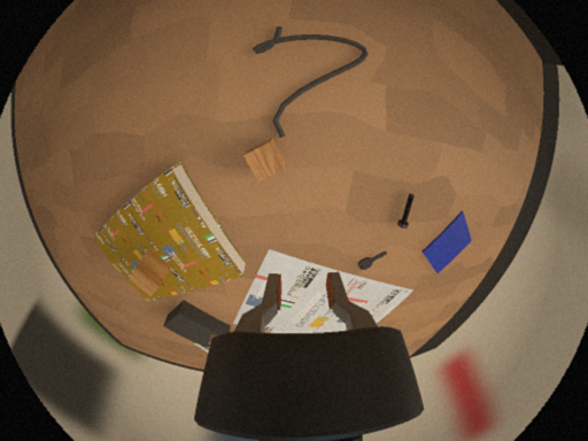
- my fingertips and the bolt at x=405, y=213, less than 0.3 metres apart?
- yes
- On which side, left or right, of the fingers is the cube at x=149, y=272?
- left
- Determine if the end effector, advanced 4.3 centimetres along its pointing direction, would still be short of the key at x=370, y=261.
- yes
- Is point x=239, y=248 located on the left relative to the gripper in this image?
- yes
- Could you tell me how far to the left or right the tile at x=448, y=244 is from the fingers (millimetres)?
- right 258 millimetres
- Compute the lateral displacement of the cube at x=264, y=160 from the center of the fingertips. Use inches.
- left 1.3 inches
